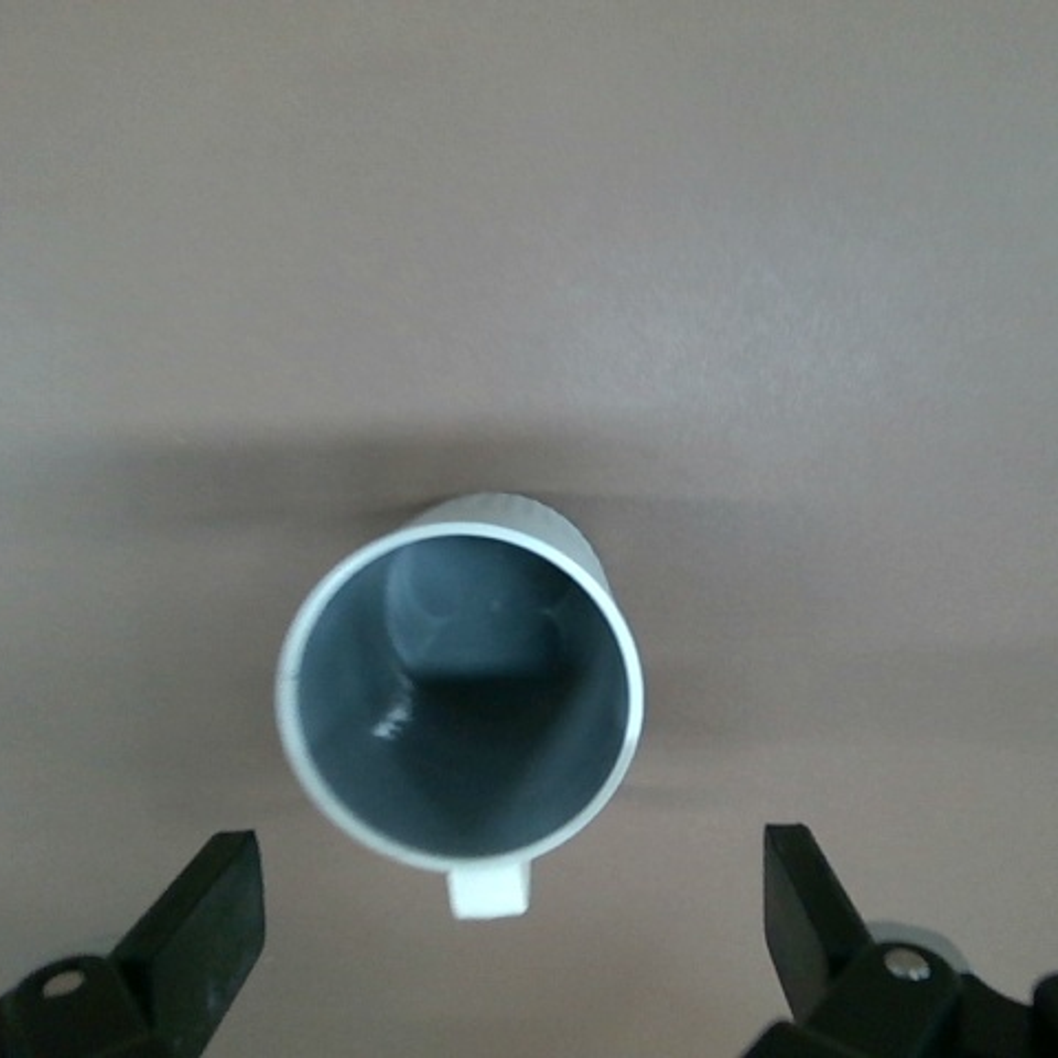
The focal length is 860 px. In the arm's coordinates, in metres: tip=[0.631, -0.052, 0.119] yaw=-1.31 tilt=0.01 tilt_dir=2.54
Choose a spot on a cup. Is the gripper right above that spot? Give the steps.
Cup: pixel (459, 682)
Spot straight below the gripper: (537, 670)
Error right in the image ≈ -0.026 m
Error up in the image ≈ -0.004 m
Image right, in the arm's axes = (cos(yaw), sin(yaw)) = (cos(-1.31), sin(-1.31)) = (0.258, -0.966)
Image up, in the arm's axes = (-sin(yaw), cos(yaw)) = (0.966, 0.258)
Move = error right · image right + error up · image up = -0.026 · (0.258, -0.966) + (-0.004) · (0.966, 0.258) = (-0.011, 0.024) m
Target = tip + move = (0.631, -0.052) + (-0.011, 0.024) = (0.620, -0.028) m
Distance to move = √((-0.011)² + 0.024²) = 0.026 m
Lined up (within 0.02 m)? 0.026 ≥ 0.02, so no
